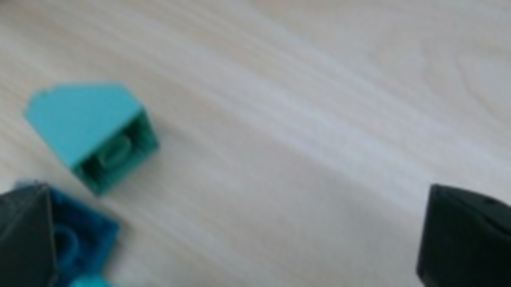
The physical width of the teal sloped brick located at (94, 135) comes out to 4.0 cm.
